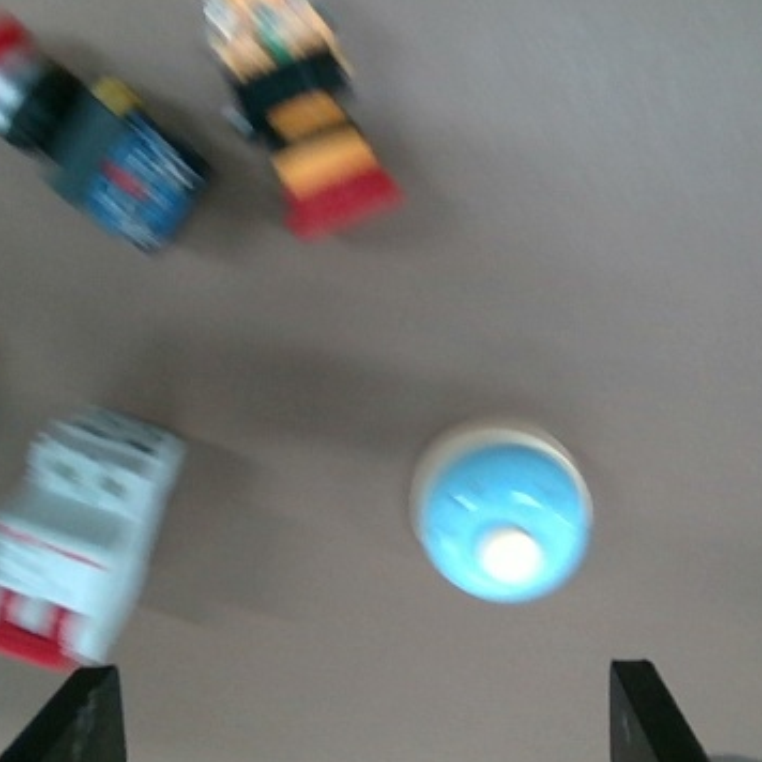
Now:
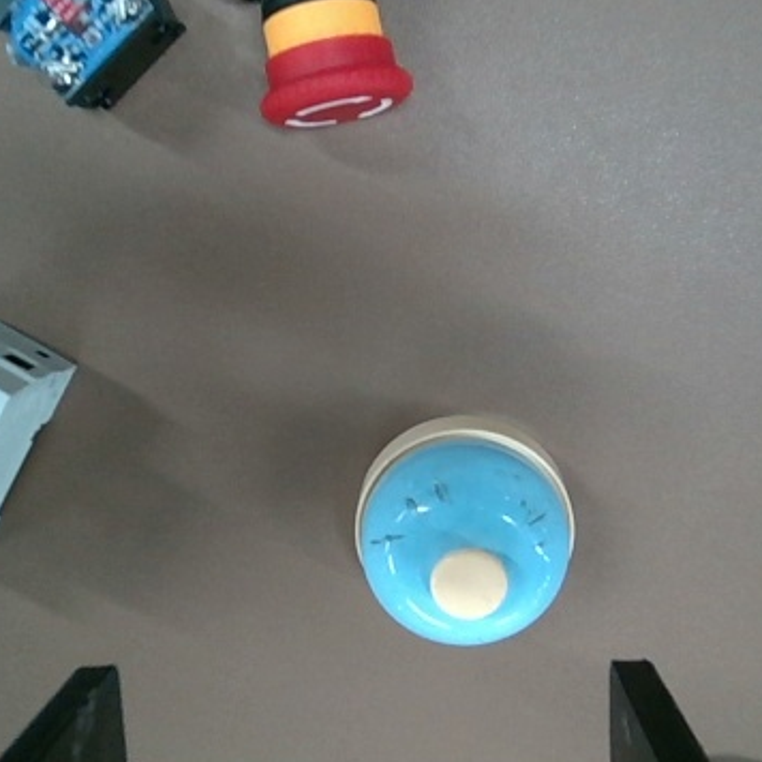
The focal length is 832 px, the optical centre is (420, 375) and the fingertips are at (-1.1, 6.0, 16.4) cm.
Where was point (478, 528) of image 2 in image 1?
[511, 513]
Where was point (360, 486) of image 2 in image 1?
[414, 492]
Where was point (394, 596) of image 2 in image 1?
[456, 572]
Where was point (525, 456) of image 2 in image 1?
[537, 449]
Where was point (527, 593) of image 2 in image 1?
[560, 553]
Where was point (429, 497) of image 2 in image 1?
[469, 496]
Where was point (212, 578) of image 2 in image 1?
[314, 580]
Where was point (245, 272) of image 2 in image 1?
[297, 345]
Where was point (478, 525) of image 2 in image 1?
[510, 511]
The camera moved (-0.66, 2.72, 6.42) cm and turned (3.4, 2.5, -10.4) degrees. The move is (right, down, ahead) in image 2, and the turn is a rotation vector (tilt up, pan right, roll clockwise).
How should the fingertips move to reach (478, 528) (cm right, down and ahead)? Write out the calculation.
Match in image 1: (511, 513)
Lens distortion: small
Without the rotation = (511, 513) rotated by (-3.4, -2.5, 10.4) degrees = (444, 575)
Disparity in y = 575 - 528 = 47 px
Pixels from centre = 575 - 375 = 200 px
Depth = (focal length * move down - pixels from centre * move ahead) / disparity = (832 * 2.72 - 200 * 6.42) / 47 = (2263.04 - 1284) / 47 = 979.04 / 47 = 20.8 cm
Right of the camera = (x - centre x) * depth / focal length = (478 - 420) * 20.8 / 832 = 1.5 cm
Down from the camera = (y - centre y) * depth / focal length = (528 - 375) * 20.8 / 832 = 3.8 cm
From the fingertips = (right, down, depth) - fingertips = (1.5, 3.8, 20.8) - (-1.1, 6.0, 16.4) = (2.6, -2.2, 4.4) cm
If I closed now, would that point be between the fingertips? no
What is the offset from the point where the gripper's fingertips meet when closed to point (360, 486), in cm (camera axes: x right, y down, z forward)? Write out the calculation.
Match in image 1: (414, 492)
Lens distortion: small
Without the rotation = (414, 492) rotated by (-3.4, -2.5, 10.4) degrees = (352, 536)
Disparity in y = 536 - 486 = 50 px
Pixels from centre = 536 - 375 = 161 px
Depth = (focal length * move down - pixels from centre * move ahead) / disparity = (832 * 2.72 - 161 * 6.42) / 50 = (2263.04 - 1033.62) / 50 = 1229.42 / 50 = 24.6 cm
Right of the camera = (x - centre x) * depth / focal length = (360 - 420) * 24.6 / 832 = -1.8 cm
Down from the camera = (y - centre y) * depth / focal length = (486 - 375) * 24.6 / 832 = 3.3 cm
From the fingertips = (right, down, depth) - fingertips = (-1.8, 3.3, 24.6) - (-1.1, 6.0, 16.4) = (-0.7, -2.7, 8.2) cm
If I closed now, would that point be between the fingertips? no
